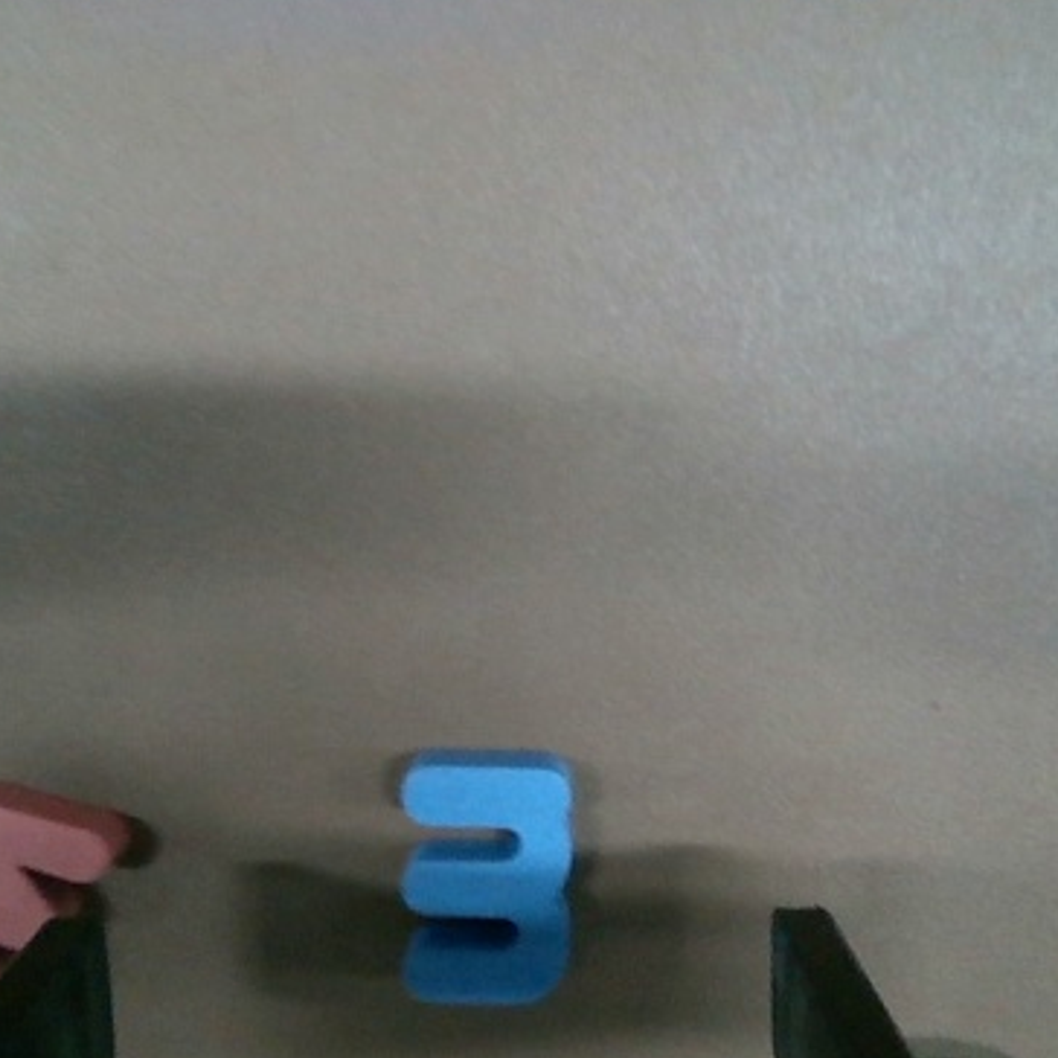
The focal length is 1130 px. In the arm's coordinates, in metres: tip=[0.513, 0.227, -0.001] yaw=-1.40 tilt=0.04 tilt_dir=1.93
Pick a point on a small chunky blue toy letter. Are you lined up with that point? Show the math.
Small chunky blue toy letter: at (495, 943)
Going straight down, the gripper lands at: (443, 928)
Gap right in the picture ≈ 0.008 m
Gap up in the picture ≈ -0.002 m
Picture right, in the arm's axes = (cos(yaw), sin(yaw)) = (cos(-1.40), sin(-1.40)) = (0.170, -0.985)
Picture up, in the arm's axes = (-sin(yaw), cos(yaw)) = (0.985, 0.170)
Move = gap right · picture right + gap up · picture up = 0.008 · (0.170, -0.985) + (-0.002) · (0.985, 0.170) = (-0.001, -0.008) m
New position = tip + move = (0.513, 0.227) + (-0.001, -0.008) = (0.512, 0.219) m
Length of the move = √((-0.001)² + (-0.008)²) = 0.008 m
Lined up (within 0.02 m)? 0.008 < 0.02, so yes
